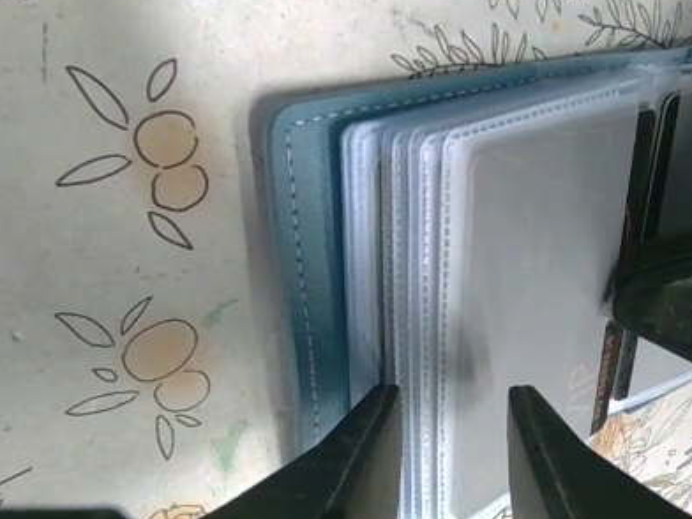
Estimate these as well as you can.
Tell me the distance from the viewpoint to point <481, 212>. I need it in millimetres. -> That's 136 mm.
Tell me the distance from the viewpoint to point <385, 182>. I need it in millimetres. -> That's 132 mm.
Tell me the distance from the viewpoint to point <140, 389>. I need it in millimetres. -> That's 137 mm.
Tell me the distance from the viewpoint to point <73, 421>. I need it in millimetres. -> That's 134 mm.
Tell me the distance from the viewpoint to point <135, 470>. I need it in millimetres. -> That's 143 mm.
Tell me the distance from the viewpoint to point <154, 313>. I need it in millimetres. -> That's 133 mm.
